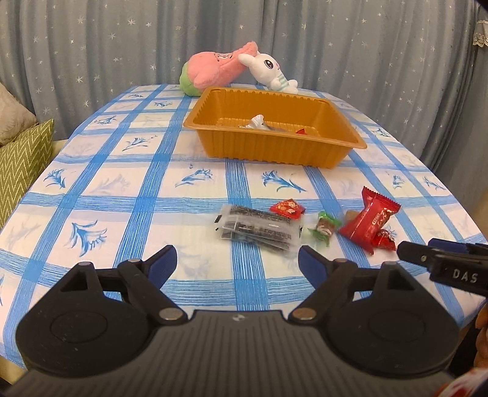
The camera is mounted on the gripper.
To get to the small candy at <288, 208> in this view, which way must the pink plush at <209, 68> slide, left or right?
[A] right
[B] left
A
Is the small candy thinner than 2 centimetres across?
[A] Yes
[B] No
B
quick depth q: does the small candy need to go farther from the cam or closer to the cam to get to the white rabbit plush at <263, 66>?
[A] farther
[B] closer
A
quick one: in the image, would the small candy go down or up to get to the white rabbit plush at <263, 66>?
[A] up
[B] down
A
